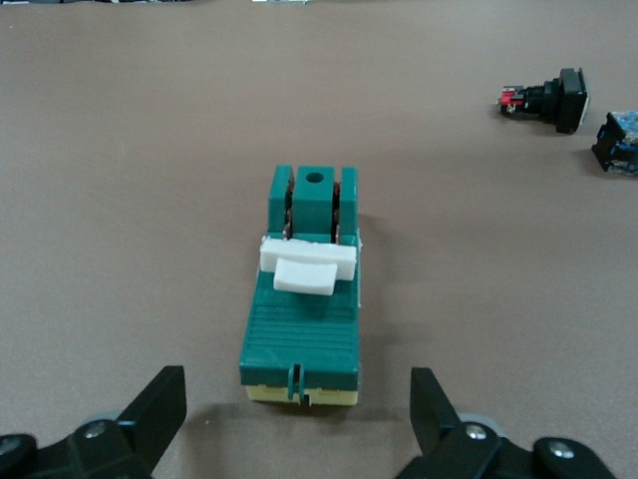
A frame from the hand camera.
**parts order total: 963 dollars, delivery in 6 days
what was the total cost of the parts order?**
the parts order came to 963 dollars.

**Which is the more distant of point (x=612, y=362) and point (x=425, y=68)?**
Point (x=425, y=68)

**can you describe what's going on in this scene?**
a green electrical switch with a white handle and a pale yellow base sits on a plain brownish-grey surface, between two black gripper fingers at the bottom of the view. a couple of small dark parts lie off to the upper right, one with a bit of red on it and the other with some blue.

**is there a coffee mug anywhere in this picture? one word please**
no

**What distance is the white handle at (x=307, y=267) from the camera at?**
Roughly 5.8 inches

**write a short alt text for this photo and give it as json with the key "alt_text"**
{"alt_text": "a robot gripper's view of a few electrical parts on a plain surface"}

